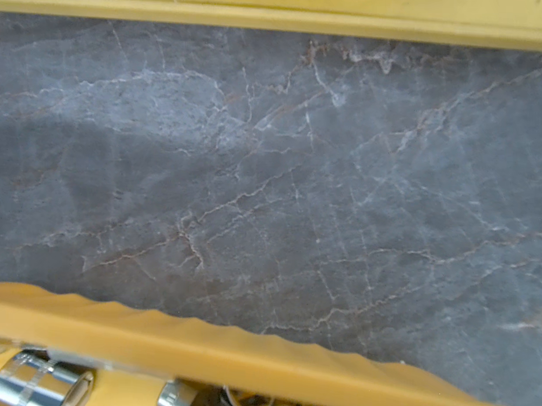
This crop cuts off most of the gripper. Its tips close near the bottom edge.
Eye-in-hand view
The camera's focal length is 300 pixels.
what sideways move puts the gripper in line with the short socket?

Left 7.8 centimeters

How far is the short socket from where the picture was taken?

10.2 centimeters

